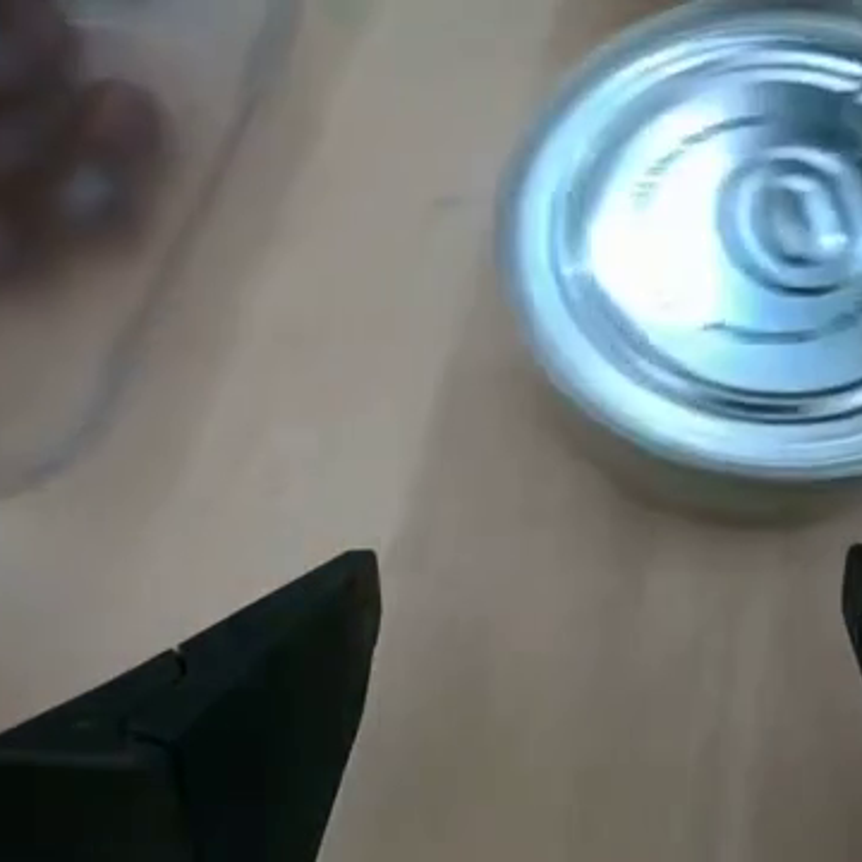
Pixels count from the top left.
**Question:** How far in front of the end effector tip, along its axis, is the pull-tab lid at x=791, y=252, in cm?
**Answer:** 2.0 centimetres

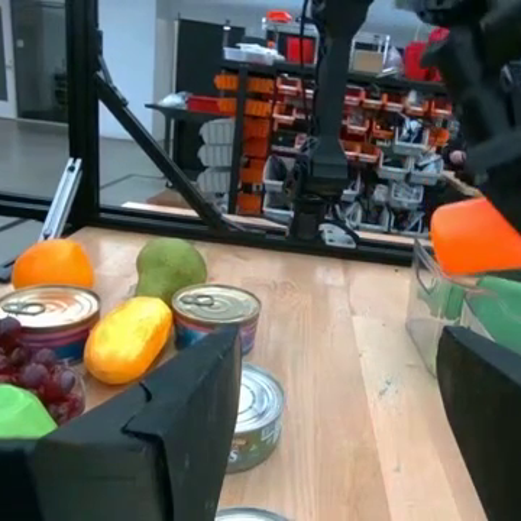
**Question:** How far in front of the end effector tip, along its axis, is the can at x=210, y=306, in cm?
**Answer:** 30.5 centimetres

